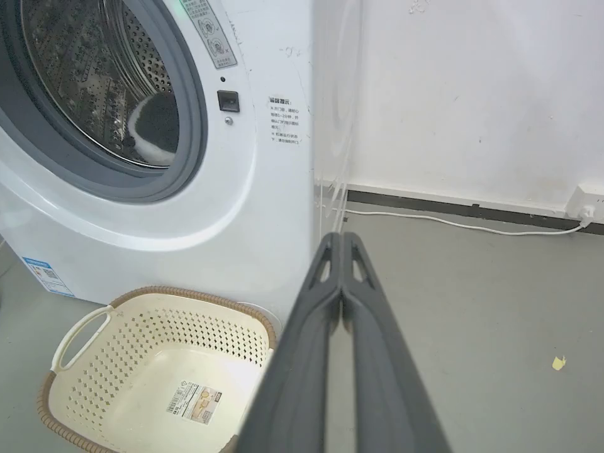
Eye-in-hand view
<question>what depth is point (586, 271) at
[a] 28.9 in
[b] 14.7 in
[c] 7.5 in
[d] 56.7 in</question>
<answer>[a]</answer>
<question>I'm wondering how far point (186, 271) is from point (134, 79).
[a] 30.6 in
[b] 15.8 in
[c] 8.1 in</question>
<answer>[b]</answer>
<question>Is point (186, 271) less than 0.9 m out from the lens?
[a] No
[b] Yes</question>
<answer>[b]</answer>
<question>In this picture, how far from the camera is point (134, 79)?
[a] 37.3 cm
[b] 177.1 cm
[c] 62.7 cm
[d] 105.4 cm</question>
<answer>[c]</answer>
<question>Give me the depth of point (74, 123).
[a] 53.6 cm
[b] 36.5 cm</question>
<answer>[a]</answer>
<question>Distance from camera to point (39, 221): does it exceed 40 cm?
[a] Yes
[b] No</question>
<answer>[a]</answer>
